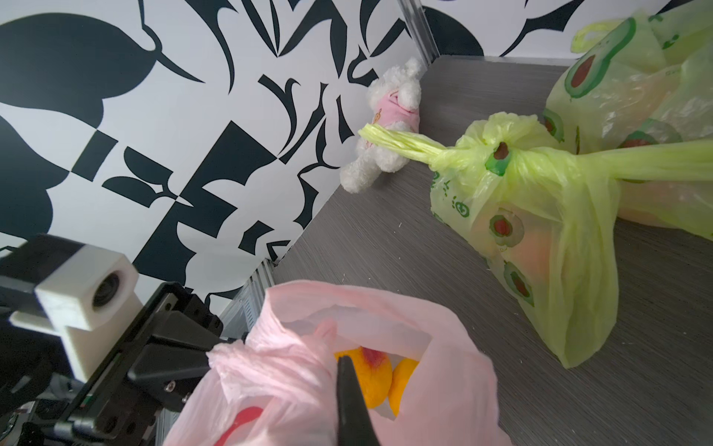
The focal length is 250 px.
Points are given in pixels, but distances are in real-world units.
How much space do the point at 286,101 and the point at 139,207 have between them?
1.310 feet

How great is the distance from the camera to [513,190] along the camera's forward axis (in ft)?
0.715

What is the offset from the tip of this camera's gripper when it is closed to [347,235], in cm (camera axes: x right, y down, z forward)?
(0.8, -2.7, 50.2)

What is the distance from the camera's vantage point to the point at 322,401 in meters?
0.070

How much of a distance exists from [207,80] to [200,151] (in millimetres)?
138

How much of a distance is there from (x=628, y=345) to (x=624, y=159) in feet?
0.683

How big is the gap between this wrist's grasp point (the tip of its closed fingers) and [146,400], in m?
0.171

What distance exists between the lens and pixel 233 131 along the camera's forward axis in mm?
572

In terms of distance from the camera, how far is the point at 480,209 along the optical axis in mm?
232

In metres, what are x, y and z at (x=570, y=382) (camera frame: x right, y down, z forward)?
(0.253, 0.163, 0.277)

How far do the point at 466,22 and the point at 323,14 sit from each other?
1.014 feet

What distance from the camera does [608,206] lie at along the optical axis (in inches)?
7.14

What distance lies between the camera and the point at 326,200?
0.781 metres

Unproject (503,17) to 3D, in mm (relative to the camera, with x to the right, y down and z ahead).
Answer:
(305, -368, 473)

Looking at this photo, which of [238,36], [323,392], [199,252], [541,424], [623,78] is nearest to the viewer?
[323,392]

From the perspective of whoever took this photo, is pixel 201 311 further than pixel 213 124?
No

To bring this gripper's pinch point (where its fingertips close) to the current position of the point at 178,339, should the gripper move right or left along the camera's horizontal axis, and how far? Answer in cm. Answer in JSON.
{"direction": "left", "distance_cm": 11.9}

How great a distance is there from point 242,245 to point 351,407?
0.716m

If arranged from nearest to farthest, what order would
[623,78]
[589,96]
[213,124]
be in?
1. [623,78]
2. [589,96]
3. [213,124]

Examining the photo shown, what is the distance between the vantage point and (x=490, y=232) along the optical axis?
0.261 meters

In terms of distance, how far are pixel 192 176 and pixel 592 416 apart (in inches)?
29.33

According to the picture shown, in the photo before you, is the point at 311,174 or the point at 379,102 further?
the point at 311,174

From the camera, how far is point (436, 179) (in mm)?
286

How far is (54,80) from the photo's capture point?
414 millimetres

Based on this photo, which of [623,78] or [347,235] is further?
[347,235]

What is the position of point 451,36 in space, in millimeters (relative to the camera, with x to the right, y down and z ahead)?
(258, -417, 593)

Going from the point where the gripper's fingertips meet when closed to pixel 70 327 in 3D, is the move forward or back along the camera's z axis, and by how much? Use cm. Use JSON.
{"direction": "forward", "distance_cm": 4.1}
